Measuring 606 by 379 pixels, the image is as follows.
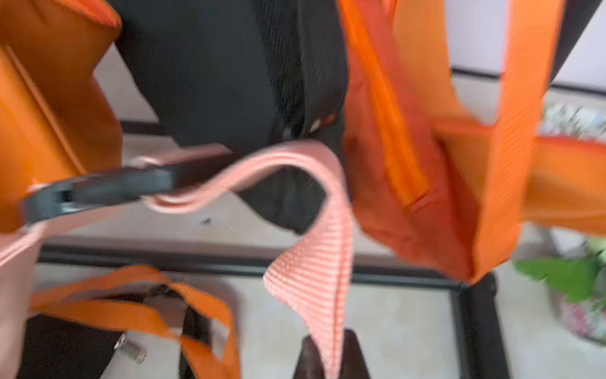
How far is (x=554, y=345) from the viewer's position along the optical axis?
0.377m

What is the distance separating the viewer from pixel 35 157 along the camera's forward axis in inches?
10.21

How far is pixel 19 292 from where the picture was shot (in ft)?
0.689

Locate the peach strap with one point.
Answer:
(313, 259)

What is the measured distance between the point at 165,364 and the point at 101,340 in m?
0.064

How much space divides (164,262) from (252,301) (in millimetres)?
100

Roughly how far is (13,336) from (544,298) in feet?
1.422

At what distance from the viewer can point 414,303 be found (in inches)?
15.92

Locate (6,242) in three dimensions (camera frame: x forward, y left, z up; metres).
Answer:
(0.187, 0.131, -0.020)

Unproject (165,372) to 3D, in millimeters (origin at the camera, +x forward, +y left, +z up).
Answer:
(386, 123, -152)

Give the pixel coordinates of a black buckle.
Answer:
(103, 186)

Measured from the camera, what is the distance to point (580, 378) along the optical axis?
363mm

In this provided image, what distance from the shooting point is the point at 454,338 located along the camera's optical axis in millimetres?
387

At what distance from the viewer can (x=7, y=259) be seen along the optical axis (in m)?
0.182

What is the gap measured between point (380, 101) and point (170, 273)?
12.16 inches

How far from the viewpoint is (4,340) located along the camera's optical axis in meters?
0.209
